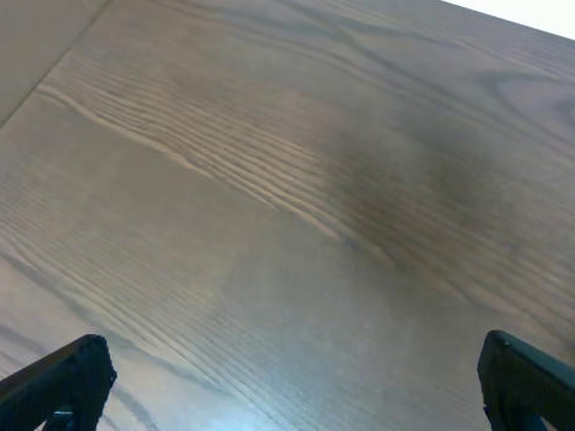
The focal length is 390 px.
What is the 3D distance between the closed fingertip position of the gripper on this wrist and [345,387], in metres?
0.294

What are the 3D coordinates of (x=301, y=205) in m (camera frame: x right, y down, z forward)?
(0.015, -0.011, 0.422)

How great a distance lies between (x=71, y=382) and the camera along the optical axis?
0.269 ft

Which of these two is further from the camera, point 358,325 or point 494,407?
point 358,325

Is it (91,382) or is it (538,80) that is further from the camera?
(538,80)

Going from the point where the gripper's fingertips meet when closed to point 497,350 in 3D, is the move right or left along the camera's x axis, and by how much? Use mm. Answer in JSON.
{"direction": "right", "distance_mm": 48}

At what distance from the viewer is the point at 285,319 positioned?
0.382m

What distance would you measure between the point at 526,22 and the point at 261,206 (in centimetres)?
39.9

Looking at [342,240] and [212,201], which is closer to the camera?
[342,240]

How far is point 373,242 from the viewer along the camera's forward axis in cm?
40.1

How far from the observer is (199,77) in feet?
1.624

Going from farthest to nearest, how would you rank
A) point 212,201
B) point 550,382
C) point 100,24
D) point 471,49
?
point 100,24, point 471,49, point 212,201, point 550,382

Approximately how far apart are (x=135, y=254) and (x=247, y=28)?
1.072ft

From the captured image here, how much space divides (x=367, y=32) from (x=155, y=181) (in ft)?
1.061

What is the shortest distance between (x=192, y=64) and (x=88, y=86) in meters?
0.141

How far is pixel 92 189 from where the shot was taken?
45.1 cm

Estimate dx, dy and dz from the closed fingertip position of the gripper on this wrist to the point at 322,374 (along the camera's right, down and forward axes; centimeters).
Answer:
(3.4, 11.4, 26.7)

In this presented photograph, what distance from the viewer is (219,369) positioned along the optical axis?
372 millimetres

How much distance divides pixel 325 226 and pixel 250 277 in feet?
0.306

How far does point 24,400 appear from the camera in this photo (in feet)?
0.226

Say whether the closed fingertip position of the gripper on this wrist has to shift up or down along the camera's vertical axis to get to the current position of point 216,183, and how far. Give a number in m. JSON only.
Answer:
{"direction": "up", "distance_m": 0.070}

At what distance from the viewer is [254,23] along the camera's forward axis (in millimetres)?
518

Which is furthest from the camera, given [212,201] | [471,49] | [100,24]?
[100,24]

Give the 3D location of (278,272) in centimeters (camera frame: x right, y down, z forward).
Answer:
(-0.9, 5.8, 39.9)

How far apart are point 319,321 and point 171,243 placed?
0.176m

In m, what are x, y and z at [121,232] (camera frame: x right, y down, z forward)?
(-0.184, 0.019, 0.429)

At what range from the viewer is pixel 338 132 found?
1.474 feet
